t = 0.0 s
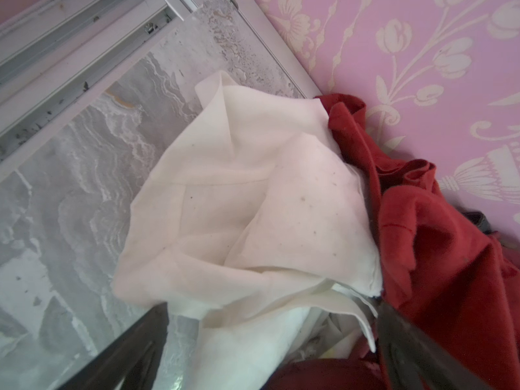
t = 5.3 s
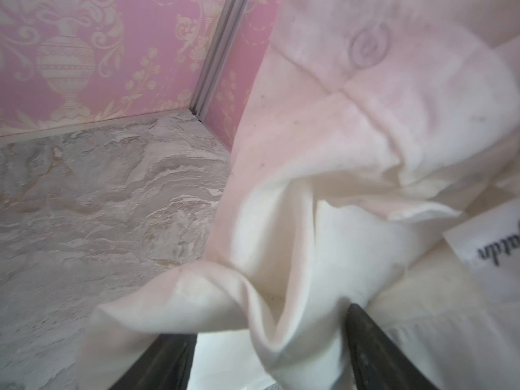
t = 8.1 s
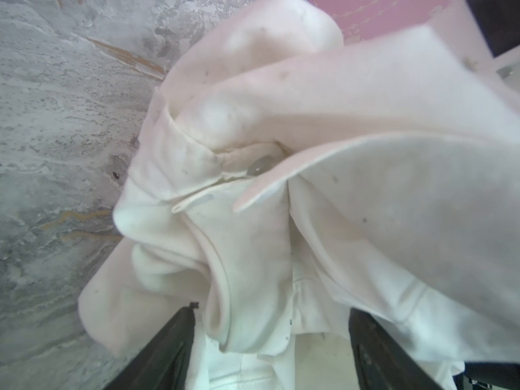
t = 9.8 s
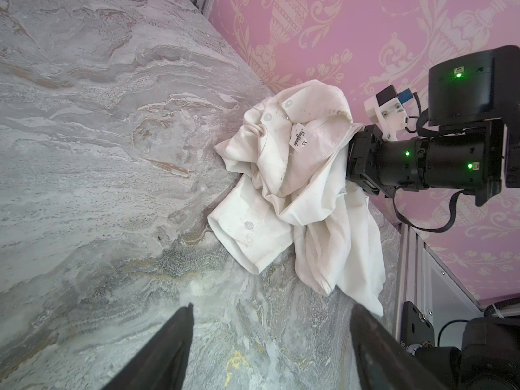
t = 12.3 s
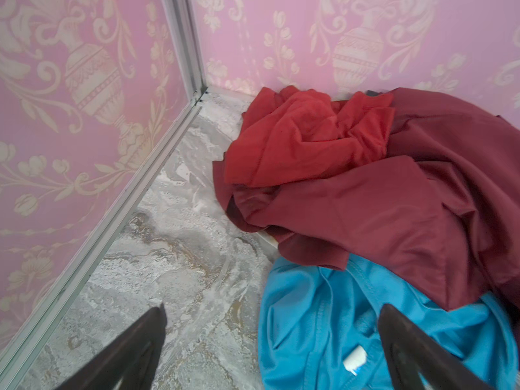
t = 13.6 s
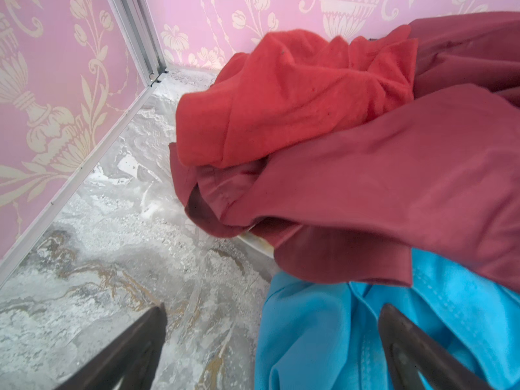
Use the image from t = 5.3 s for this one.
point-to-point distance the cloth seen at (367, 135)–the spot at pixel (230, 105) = 647 mm.
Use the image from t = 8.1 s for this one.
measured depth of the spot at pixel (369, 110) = 50 mm.
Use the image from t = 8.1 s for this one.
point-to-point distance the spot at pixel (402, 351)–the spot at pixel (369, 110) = 67 mm.
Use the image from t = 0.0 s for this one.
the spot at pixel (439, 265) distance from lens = 105 mm.
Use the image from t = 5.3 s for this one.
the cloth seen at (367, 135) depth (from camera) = 65 mm.
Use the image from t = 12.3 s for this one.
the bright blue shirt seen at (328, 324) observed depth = 231 mm.
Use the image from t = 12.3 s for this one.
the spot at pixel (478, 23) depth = 288 mm.
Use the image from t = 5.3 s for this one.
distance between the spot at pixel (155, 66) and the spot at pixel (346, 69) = 550 mm.
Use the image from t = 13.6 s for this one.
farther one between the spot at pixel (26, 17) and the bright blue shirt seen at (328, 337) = The spot at pixel (26, 17).
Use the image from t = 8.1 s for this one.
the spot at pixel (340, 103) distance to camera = 53 mm.
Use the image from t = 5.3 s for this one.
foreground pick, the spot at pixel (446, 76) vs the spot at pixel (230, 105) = The spot at pixel (446, 76).
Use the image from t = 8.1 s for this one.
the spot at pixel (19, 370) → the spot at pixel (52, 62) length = 153 mm.
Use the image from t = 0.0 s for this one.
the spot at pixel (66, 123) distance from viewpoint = 120 mm.
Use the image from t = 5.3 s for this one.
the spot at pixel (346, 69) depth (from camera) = 80 mm.
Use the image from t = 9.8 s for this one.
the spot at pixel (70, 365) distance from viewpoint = 169 mm.
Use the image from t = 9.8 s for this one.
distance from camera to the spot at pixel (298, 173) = 300 mm.
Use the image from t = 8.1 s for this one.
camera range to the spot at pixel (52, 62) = 141 mm.
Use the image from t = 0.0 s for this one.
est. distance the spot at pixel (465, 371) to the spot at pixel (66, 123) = 186 mm.
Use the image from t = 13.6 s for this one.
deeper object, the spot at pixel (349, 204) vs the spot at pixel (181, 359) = The spot at pixel (181, 359).
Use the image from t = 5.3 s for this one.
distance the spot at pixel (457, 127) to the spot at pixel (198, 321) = 96 mm.
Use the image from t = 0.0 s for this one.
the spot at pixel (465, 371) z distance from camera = 56 mm.
